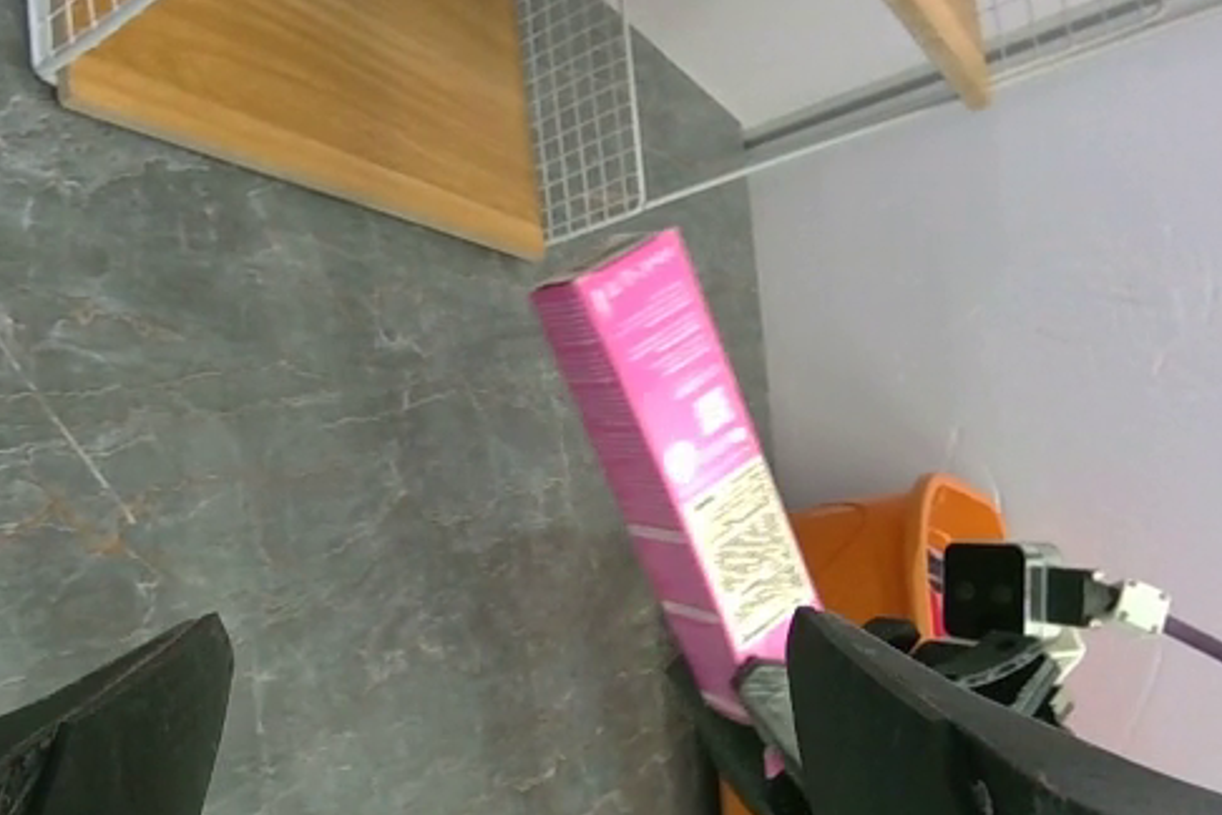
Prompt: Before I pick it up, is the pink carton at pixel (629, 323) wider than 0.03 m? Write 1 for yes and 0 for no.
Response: 1

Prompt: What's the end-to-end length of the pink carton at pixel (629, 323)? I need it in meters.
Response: about 0.137 m

